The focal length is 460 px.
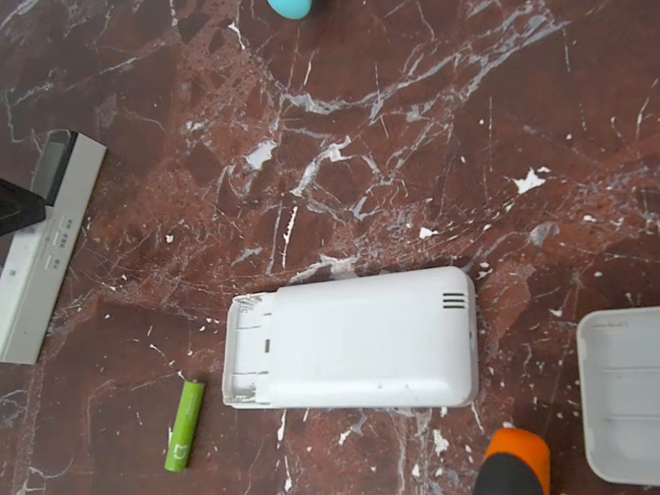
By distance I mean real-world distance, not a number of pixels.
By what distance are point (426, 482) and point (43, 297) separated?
0.956ft

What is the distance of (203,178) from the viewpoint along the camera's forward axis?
1.011ft

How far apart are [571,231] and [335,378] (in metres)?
0.115

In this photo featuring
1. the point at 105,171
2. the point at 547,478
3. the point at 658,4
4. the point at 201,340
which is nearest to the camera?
the point at 547,478

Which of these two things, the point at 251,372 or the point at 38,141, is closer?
the point at 251,372

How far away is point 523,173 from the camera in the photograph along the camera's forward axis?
19.7cm

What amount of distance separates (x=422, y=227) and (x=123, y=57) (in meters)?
0.295

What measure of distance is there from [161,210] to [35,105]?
0.210 m

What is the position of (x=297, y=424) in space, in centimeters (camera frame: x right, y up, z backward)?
(-1.5, -8.1, -22.4)

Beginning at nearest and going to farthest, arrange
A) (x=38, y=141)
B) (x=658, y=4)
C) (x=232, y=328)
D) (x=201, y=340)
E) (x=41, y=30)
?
1. (x=658, y=4)
2. (x=232, y=328)
3. (x=201, y=340)
4. (x=38, y=141)
5. (x=41, y=30)

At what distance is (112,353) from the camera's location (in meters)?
0.309

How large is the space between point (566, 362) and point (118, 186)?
1.017ft

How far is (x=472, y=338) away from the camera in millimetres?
182

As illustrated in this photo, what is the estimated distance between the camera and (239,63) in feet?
1.049

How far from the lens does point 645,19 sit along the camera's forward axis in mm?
187

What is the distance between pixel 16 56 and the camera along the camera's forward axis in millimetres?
493

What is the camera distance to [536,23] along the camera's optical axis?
21.4cm

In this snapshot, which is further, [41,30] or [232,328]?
[41,30]

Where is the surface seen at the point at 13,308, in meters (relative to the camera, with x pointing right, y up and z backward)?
(-0.206, -0.040, -0.341)

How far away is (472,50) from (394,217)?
86 millimetres

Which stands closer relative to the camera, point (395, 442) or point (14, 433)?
point (395, 442)

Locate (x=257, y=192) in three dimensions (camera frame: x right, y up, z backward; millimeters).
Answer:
(-39, 28, -280)

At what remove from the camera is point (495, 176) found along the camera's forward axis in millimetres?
204
